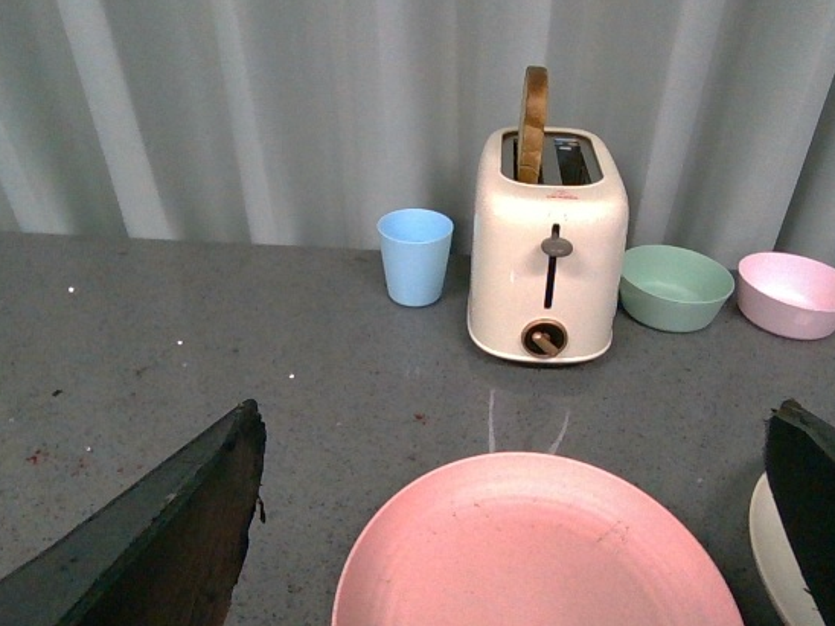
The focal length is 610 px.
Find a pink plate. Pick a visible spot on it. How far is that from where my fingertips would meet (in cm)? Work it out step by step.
Where the fingertips would meet: pixel (511, 423), depth ≈ 10.2 cm
Pink plate: pixel (511, 552), depth ≈ 40.0 cm
Forward = object depth - fingertip depth = 40.0 - 10.2 = 29.8 cm
Right of the fingertips ≈ 2.6 cm
Down from the fingertips ≈ 14.8 cm
Straight-line distance = √(forward² + right² + down²) = √(29.8² + 2.6² + 14.8²) = 33.4 cm
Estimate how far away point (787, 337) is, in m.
0.62
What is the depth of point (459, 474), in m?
0.43
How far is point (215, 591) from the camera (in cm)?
8.3
